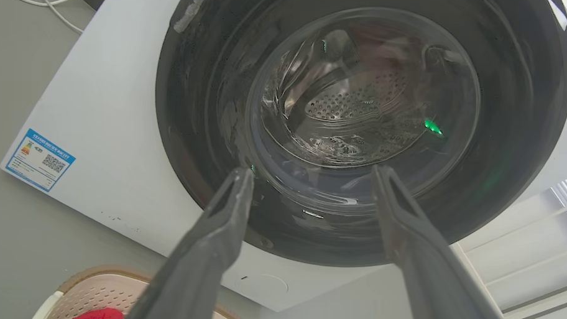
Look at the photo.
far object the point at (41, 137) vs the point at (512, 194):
point at (41, 137)
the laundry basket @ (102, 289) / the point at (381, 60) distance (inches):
19
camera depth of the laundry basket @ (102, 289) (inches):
18
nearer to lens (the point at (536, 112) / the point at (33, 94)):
point at (536, 112)
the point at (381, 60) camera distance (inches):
15
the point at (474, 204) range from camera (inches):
17
